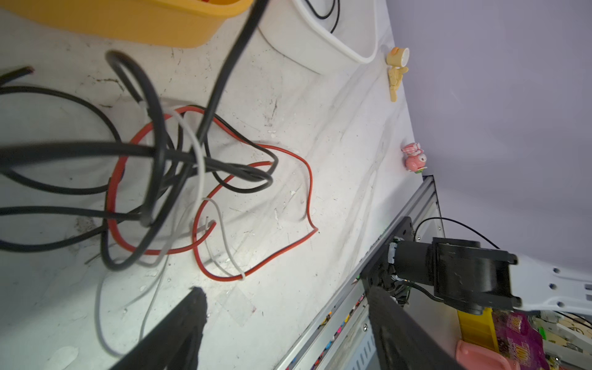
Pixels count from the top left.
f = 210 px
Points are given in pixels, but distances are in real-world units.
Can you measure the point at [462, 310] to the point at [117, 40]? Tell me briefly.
Somewhere around 17.3 in.
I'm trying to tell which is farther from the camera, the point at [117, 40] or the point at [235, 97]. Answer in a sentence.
My answer is the point at [235, 97].
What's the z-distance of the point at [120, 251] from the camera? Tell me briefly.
Close to 5.5 in.
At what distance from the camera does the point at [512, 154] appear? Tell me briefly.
Looks like 18.1 in.
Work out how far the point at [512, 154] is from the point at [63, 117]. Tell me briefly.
Best guess: 28.0 in.
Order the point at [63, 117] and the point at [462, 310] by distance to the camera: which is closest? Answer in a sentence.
That's the point at [63, 117].
